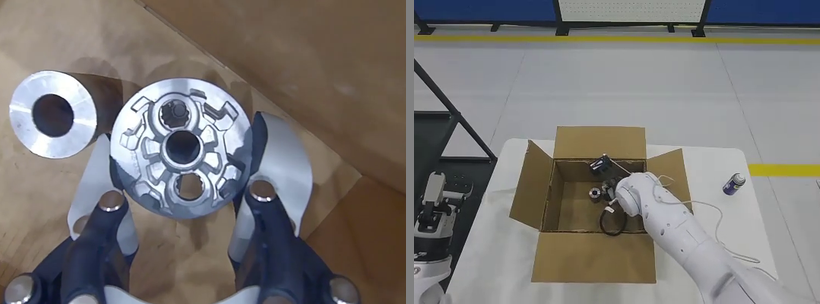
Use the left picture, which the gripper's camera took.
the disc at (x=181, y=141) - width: 2.1 in.
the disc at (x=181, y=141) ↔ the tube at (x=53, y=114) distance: 2.5 in.
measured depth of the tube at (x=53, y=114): 4.8 in.
